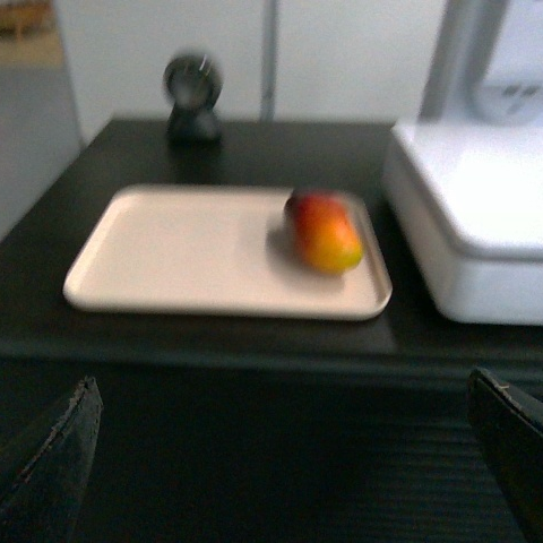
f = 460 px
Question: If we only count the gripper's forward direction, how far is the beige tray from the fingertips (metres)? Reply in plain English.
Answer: To be level with the beige tray, the gripper must still advance 0.373 m.

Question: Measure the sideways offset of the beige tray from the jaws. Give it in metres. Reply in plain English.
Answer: The off-center distance of the beige tray from the gripper centerline is 0.084 m left.

